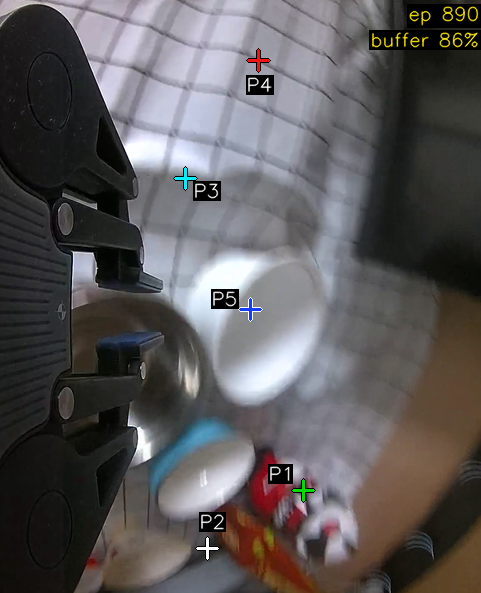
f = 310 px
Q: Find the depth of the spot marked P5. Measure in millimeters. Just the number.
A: 333
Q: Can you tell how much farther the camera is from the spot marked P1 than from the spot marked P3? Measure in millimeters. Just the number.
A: 113
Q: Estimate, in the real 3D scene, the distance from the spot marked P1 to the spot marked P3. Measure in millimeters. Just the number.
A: 433
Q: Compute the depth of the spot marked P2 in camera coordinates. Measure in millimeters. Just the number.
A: 490
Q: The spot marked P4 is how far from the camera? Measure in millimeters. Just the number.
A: 256
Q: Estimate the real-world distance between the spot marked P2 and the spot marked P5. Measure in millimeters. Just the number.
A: 545
